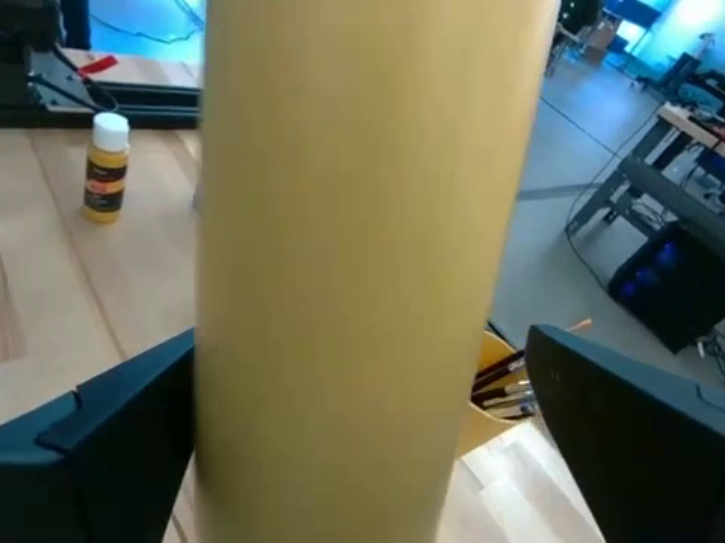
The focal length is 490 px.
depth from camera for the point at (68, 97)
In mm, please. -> I'd estimate 492 mm.
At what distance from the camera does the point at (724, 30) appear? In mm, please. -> 4596 mm from the camera.
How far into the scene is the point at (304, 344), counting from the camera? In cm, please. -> Estimated at 7.0 cm.
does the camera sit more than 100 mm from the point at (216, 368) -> No
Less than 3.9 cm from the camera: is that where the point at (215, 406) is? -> No
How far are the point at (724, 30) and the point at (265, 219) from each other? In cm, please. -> Straight line: 601.7 cm.
